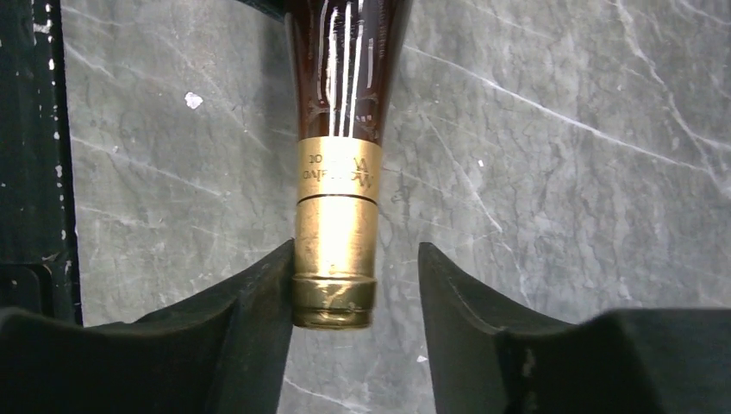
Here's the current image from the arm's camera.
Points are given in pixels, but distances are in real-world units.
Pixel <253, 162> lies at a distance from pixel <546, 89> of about 19 cm.
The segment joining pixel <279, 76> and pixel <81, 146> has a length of 13 cm.
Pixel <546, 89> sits 24 cm from the camera.
